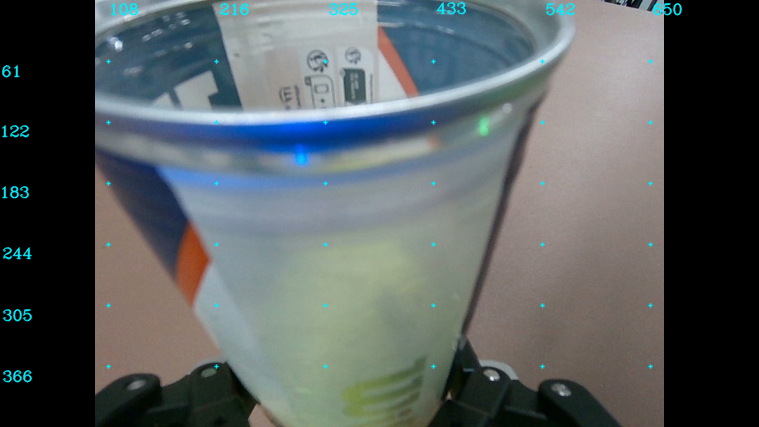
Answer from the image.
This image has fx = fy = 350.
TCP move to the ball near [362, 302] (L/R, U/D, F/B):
Right by 0.6 cm, then up by 5.0 cm, then back by 8.1 cm.
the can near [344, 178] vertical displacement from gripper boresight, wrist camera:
Up by 7.8 cm.
